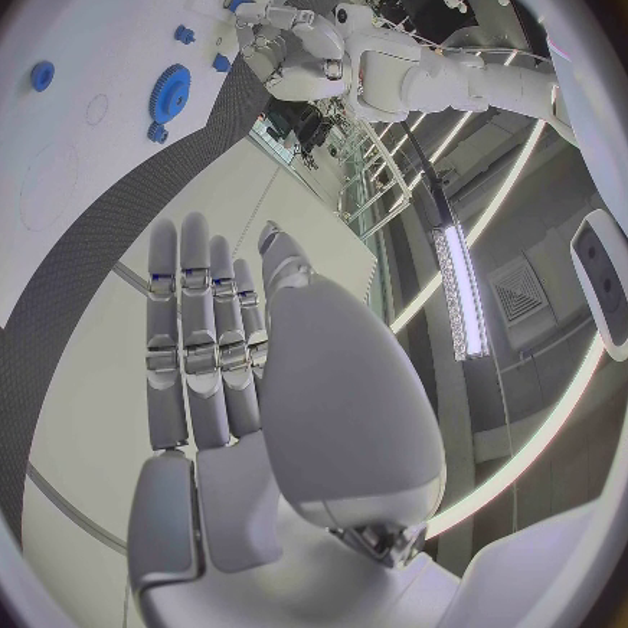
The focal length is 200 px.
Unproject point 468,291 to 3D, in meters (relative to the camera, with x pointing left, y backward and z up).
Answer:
(-0.509, -0.531, 0.056)

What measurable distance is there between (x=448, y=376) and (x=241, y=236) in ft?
7.86

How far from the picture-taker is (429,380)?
2092mm

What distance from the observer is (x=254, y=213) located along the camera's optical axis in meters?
1.28

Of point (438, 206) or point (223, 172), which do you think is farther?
point (223, 172)

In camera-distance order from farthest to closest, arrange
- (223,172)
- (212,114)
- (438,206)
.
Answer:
(223,172) → (438,206) → (212,114)

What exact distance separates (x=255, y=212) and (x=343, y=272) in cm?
74.7

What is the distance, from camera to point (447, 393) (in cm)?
186.9

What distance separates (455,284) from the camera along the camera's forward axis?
0.56m

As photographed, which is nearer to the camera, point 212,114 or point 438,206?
point 212,114

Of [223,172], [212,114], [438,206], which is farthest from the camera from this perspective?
[223,172]

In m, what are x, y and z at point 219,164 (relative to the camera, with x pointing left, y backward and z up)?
(0.595, -1.025, 0.776)

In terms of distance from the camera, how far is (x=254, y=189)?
1.22 m

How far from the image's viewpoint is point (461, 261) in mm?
552

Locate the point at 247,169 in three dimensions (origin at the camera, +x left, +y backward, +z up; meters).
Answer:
(0.437, -1.125, 0.783)

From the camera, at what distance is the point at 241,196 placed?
3.948 ft

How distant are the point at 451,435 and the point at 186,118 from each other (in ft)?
8.44

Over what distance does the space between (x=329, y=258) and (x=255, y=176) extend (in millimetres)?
709

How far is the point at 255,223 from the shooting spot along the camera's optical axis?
1.30 meters

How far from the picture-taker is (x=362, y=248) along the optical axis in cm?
144.1

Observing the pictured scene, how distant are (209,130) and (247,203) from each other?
102.1cm

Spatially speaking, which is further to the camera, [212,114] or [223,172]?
[223,172]

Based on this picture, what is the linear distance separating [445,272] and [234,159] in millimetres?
1277
